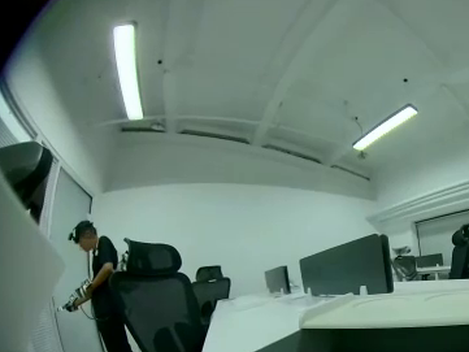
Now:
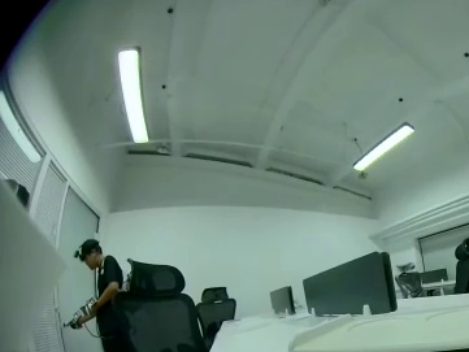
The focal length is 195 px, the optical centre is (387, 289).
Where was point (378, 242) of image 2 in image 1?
[375, 223]
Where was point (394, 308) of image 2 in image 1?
[390, 290]
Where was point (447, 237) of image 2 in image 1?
[445, 222]
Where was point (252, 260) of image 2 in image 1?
[247, 239]
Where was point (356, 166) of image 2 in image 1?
[356, 146]
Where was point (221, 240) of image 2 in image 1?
[216, 219]
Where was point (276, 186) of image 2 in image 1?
[272, 163]
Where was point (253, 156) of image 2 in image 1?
[251, 133]
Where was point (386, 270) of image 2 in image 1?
[384, 253]
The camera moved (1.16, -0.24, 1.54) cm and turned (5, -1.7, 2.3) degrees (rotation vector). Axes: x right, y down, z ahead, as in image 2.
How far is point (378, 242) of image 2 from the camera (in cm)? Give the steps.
Match in image 1: (375, 223)
Lens distortion: small
Without the rotation = (375, 223) rotated by (-5, 1.7, -2.3) degrees = (379, 242)
Shift in x = 379 - 378 = 1 px, too small to triangulate
Depth ≈ 472.2 cm
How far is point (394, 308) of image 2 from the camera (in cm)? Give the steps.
Match in image 1: (390, 290)
Lens distortion: small
Without the rotation = (390, 290) rotated by (-5, 1.7, -2.3) degrees = (396, 307)
Shift in x = 396 - 394 = 2 px, too small to triangulate
Depth ≈ 72.4 cm
